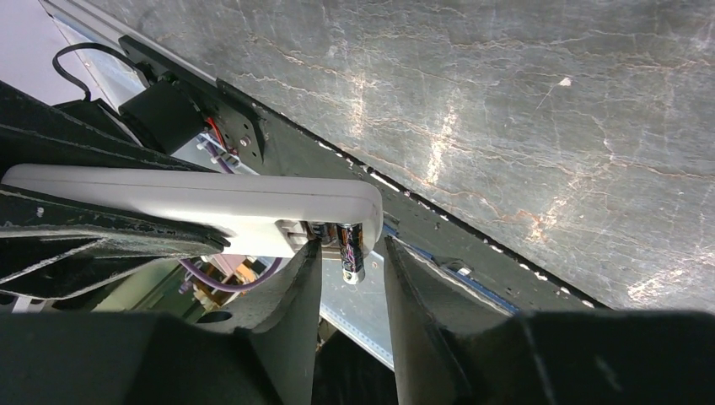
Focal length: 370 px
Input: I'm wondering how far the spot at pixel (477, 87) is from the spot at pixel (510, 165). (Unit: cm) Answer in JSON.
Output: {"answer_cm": 4.8}
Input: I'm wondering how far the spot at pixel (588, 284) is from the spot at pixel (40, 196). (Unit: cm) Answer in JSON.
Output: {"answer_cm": 26.7}
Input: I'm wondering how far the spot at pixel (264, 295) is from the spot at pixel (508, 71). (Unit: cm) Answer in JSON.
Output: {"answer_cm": 13.9}
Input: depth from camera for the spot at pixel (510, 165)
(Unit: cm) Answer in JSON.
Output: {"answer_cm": 19.5}
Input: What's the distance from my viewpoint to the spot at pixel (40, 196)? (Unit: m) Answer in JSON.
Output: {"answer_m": 0.108}
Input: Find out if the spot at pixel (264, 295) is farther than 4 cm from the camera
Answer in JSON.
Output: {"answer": true}
